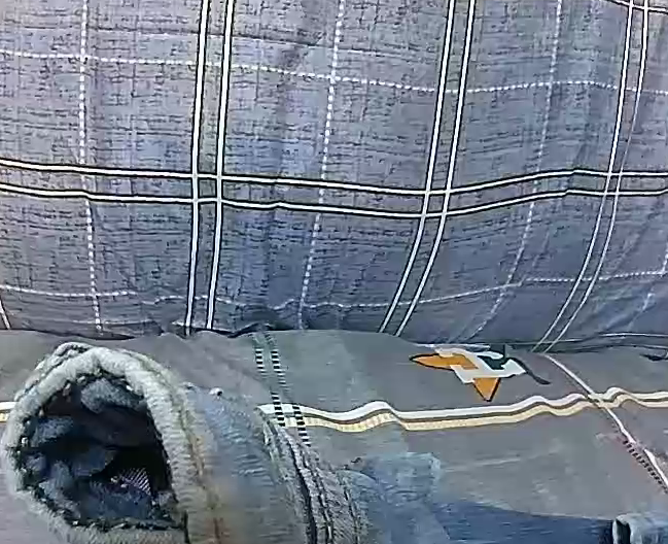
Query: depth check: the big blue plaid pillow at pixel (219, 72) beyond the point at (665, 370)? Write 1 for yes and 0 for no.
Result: 0
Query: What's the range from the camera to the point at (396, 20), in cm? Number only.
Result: 38.0
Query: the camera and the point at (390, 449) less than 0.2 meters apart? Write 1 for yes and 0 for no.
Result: 0
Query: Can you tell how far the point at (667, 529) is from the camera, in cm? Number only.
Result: 25.6
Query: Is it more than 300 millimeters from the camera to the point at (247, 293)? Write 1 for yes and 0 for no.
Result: 1
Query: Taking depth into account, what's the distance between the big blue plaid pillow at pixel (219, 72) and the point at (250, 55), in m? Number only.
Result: 0.021
